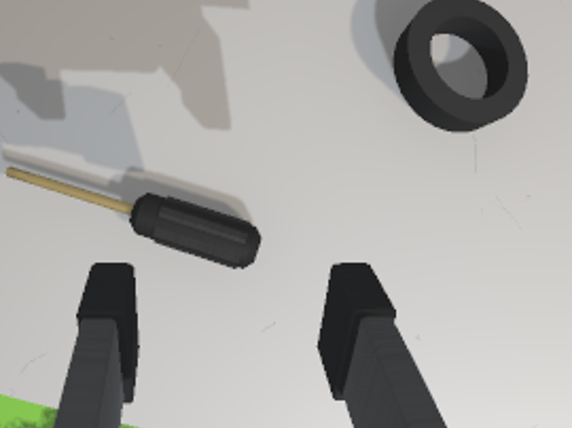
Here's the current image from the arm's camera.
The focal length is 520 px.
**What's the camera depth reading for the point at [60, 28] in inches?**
7.3

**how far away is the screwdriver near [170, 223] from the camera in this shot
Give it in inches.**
6.7

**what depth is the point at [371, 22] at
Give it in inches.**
7.7

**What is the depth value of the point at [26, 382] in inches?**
7.0

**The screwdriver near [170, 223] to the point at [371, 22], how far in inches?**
4.4

